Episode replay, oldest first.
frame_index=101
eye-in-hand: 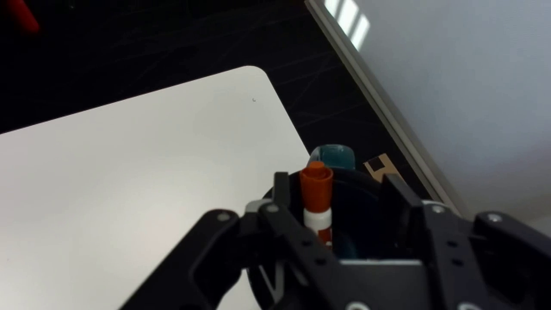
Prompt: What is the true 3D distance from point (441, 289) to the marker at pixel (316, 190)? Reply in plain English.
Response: I get 109 mm.

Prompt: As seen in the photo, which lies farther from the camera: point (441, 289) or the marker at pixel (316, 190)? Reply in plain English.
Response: The marker at pixel (316, 190) is farther.

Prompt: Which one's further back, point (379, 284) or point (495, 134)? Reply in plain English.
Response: It's point (495, 134).

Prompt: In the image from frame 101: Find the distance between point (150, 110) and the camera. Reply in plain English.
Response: 307 mm or so.

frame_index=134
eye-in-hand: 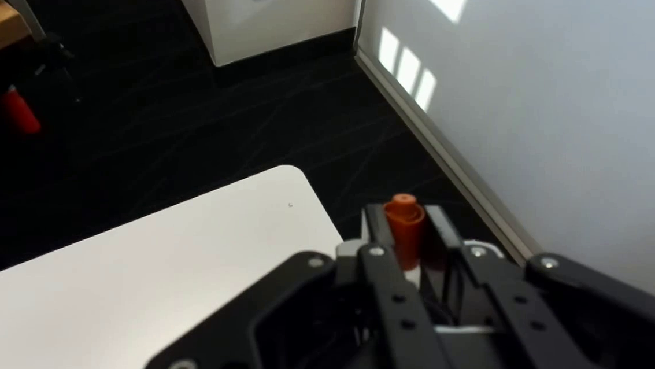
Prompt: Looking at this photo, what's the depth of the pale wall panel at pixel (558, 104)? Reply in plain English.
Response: Around 956 mm.

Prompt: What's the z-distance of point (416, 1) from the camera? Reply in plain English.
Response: 1258 mm or so.

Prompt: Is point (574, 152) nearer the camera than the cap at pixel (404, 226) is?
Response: No

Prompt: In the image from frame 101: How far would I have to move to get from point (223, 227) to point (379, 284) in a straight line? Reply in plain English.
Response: Around 53 mm, point to point.

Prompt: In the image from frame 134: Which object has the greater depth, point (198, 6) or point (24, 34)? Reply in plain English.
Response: Point (198, 6), it's more distant.

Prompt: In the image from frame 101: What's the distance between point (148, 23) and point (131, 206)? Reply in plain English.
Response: About 1316 mm.

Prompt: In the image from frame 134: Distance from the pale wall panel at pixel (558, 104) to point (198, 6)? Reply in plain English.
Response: They're about 1155 mm apart.

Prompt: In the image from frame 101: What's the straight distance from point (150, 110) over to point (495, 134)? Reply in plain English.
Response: It comes to 942 mm.

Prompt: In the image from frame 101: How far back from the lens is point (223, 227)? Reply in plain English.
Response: Its depth is about 110 mm.

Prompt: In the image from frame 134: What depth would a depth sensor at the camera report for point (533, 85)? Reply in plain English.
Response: That's 998 mm.

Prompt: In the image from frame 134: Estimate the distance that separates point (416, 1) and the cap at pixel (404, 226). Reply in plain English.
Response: Roughly 1253 mm in a straight line.

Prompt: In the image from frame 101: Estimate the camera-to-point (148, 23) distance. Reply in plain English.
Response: Roughly 1351 mm from the viewpoint.

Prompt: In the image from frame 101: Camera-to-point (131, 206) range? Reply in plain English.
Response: Estimated at 267 mm.

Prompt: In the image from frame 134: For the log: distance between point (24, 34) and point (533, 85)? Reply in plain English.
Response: Roughly 983 mm in a straight line.

